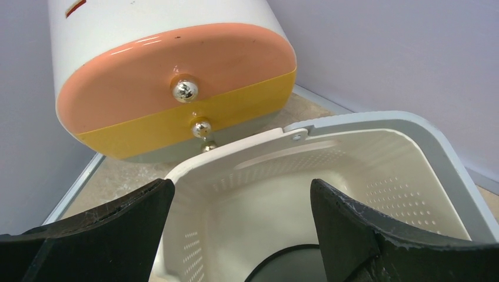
Q: lateral offset of the white perforated basket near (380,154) from the end effector's fingertips. [inches] For the white perforated basket: 5.9in to the right.
If I'm looking through this camera, how far away is the white perforated basket (inches)? I'd estimate 11.1in.
